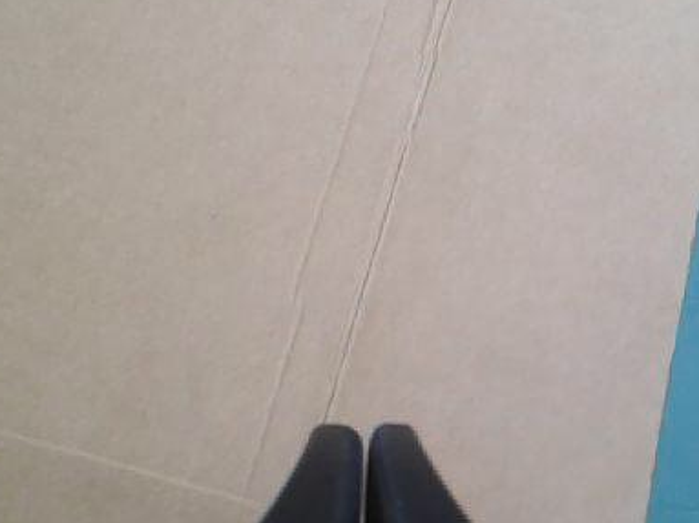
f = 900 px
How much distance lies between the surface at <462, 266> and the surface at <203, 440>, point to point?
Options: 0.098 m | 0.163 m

0.098 m

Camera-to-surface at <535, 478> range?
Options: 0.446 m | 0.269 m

0.269 m

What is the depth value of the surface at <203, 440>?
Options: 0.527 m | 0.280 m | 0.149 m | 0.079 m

0.280 m

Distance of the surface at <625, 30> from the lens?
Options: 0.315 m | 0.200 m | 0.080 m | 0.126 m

0.315 m

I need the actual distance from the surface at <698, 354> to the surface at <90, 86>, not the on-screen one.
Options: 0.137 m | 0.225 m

0.225 m

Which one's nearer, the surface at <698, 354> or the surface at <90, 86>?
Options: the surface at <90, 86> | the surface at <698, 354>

the surface at <698, 354>

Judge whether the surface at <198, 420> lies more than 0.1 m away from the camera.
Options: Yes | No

Yes

